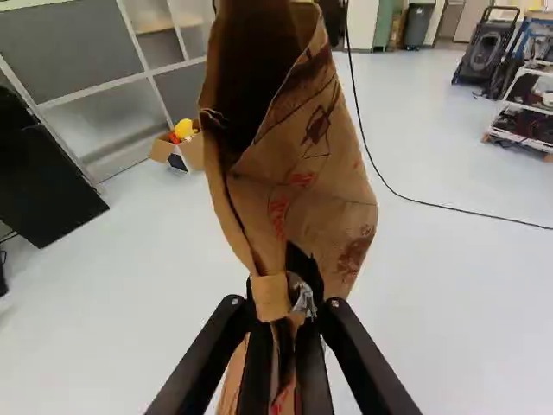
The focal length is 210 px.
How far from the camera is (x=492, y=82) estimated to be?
2842 mm

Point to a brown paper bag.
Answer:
(325,187)

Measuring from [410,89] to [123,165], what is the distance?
412.4 cm

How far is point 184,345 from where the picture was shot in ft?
3.023

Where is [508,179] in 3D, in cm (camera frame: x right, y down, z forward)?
(174.2, -27.6, 157.5)

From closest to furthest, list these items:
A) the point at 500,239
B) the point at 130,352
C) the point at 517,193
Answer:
the point at 130,352
the point at 500,239
the point at 517,193

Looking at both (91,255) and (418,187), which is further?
(418,187)

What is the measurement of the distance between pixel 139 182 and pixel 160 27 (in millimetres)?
1329

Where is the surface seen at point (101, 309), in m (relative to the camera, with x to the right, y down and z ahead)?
(-0.964, 0.493, 1.062)

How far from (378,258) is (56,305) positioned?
1802 mm

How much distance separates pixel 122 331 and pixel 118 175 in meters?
1.682

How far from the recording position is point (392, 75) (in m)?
3.928

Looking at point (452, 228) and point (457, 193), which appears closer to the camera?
point (452, 228)

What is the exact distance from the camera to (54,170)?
1312 millimetres

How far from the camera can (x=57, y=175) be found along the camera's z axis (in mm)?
1332

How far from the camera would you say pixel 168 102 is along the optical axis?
6.885 feet

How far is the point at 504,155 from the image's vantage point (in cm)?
180.7

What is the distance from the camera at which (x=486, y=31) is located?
2.701 meters
